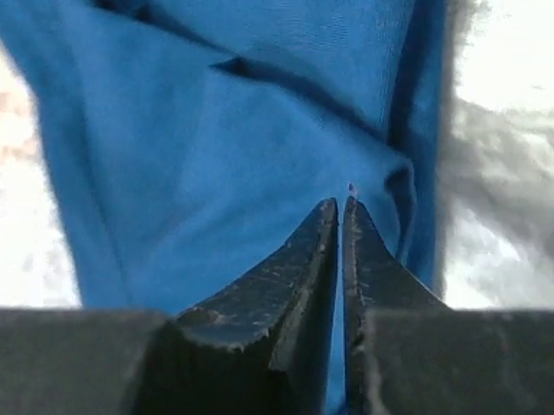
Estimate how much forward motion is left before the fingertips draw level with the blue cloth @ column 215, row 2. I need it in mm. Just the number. 77
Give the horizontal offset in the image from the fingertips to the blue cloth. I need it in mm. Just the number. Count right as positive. -44
